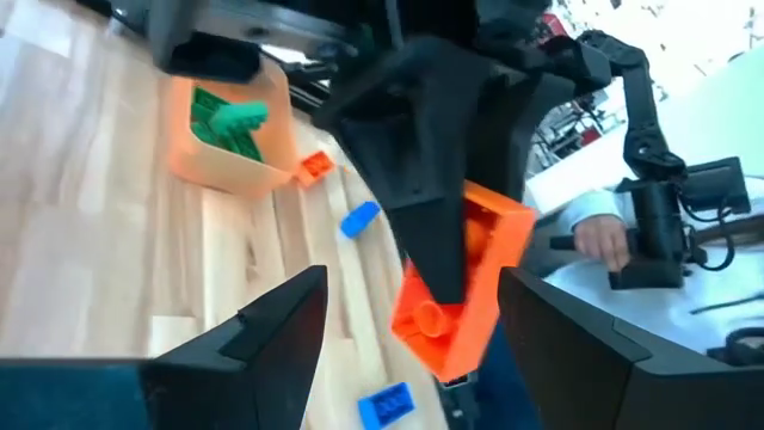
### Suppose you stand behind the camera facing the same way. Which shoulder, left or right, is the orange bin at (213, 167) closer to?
Left.

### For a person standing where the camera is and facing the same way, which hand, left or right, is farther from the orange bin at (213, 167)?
Right.

